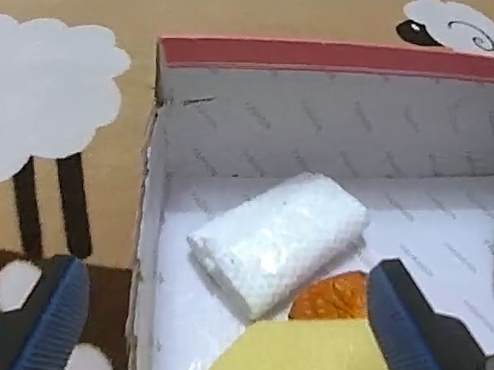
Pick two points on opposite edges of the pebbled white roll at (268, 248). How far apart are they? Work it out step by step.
Physical size ≈ 8.0 cm
Edge pixels: (213, 286), (350, 193)
Size in pixels = √((350 - 213)² + (286 - 193)²) = 166 px
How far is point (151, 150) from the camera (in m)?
0.221
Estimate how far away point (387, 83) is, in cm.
23.6
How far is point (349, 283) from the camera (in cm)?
20.5
